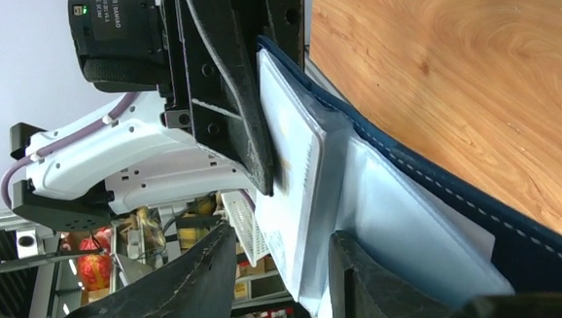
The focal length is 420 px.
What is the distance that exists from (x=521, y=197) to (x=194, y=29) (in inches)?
11.07

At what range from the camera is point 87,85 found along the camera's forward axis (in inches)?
29.85

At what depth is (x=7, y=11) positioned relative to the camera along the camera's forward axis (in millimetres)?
662

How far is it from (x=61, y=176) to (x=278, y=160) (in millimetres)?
322

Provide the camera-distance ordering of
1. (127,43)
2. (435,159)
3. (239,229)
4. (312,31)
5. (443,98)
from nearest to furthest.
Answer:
(127,43) < (443,98) < (435,159) < (312,31) < (239,229)

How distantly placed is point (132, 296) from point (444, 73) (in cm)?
38.4

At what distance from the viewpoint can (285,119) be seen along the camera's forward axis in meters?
0.151

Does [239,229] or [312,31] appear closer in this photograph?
[312,31]

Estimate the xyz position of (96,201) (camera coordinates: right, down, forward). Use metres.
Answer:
(-0.207, 0.049, 0.476)

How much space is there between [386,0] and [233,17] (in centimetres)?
35.7

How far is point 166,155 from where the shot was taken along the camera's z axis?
0.503 metres

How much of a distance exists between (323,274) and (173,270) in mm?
72

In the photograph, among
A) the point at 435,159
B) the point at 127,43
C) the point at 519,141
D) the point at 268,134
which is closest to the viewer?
the point at 268,134

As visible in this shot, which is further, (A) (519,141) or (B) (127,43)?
(A) (519,141)

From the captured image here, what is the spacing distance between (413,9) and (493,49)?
126 millimetres

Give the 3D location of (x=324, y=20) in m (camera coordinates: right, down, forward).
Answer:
(0.070, -0.220, 0.678)

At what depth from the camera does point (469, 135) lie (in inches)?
14.90

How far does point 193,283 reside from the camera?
0.093m

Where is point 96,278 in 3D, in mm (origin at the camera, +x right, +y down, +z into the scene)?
(-1882, 1227, 4268)

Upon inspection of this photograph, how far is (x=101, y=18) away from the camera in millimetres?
264

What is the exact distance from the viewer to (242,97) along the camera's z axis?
172 mm

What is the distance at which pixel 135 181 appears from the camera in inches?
19.46

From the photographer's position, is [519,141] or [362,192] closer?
[362,192]
